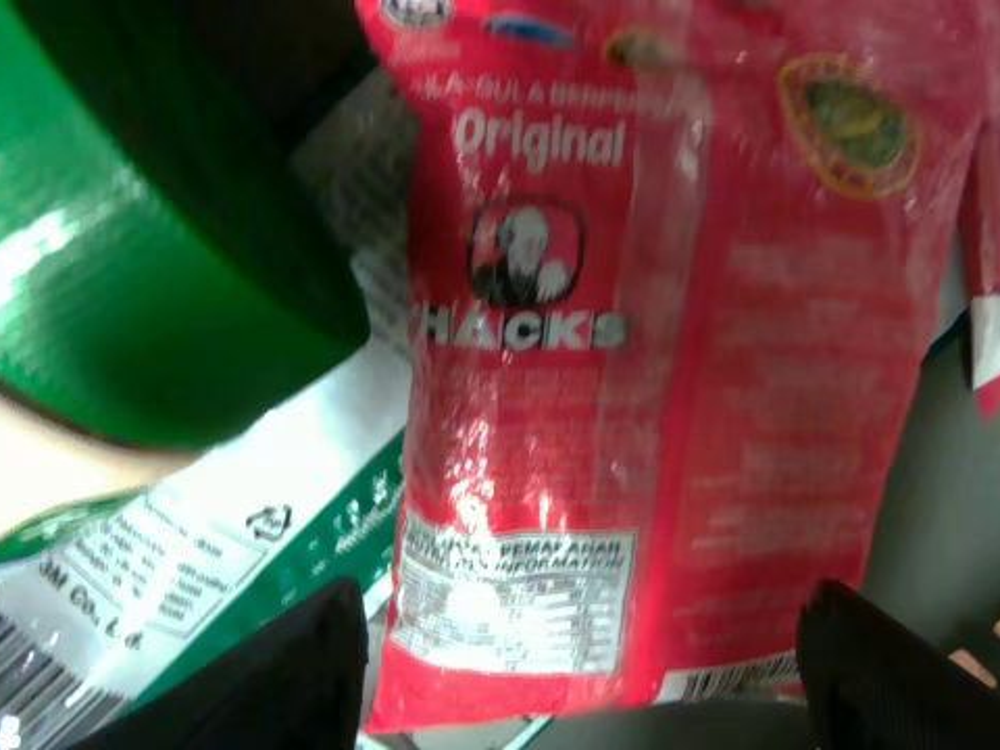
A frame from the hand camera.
The remaining forward travel before the fingers are even with the red candy bag at (694, 157) is 3.4 centimetres.
The gripper is lined up with the red candy bag at (694, 157) once it moves 1.8 centimetres right and 5.7 centimetres up.
